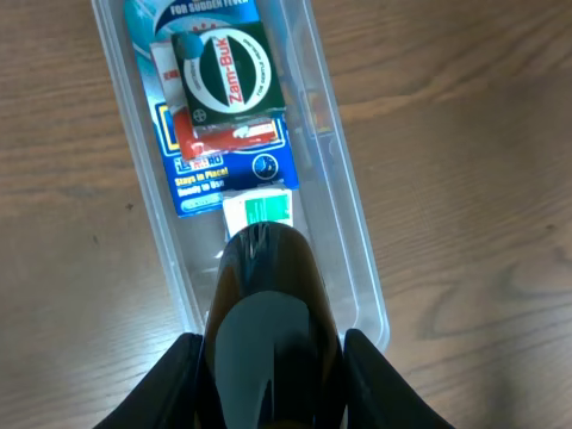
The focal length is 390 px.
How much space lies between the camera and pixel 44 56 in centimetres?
29.8

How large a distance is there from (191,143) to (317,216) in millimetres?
142

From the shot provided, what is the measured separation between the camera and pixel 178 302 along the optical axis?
0.324m

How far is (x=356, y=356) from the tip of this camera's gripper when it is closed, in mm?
27

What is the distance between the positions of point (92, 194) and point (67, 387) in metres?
0.160

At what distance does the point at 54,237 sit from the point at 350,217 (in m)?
0.253

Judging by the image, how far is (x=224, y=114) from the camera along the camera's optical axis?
9.57 inches

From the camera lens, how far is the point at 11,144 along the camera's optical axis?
29.2 centimetres

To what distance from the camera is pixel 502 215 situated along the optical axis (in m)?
0.402

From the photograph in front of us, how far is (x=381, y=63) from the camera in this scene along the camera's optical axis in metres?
0.368

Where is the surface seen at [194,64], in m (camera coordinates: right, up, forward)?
(-0.057, 0.094, 0.239)

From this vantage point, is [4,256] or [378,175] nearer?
[4,256]

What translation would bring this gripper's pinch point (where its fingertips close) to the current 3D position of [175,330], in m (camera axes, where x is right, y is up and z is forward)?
(-0.087, -0.065, 0.230)

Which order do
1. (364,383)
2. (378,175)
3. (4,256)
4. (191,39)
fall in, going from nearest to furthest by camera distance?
1. (364,383)
2. (191,39)
3. (4,256)
4. (378,175)

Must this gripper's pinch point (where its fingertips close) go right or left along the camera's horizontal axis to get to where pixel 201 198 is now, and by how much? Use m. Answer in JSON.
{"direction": "left", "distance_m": 0.058}

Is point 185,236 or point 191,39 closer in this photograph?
point 191,39

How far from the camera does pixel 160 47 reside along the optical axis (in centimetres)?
26.6

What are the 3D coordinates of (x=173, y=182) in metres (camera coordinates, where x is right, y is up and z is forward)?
(-0.086, 0.024, 0.290)

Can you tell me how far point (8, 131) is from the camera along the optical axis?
29.2cm

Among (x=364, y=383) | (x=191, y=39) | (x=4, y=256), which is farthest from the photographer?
(x=4, y=256)

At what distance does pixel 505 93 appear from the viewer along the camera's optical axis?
0.401 m

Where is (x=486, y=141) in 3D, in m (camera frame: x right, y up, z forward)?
(0.199, 0.073, 0.397)

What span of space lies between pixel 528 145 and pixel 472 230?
0.107 metres

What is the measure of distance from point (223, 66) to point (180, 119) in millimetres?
45

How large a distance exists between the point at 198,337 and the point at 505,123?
16.24 inches

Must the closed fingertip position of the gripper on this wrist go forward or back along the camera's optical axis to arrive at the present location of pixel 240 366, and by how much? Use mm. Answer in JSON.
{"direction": "back", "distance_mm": 20}

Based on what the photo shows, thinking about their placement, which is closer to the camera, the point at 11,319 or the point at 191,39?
the point at 191,39
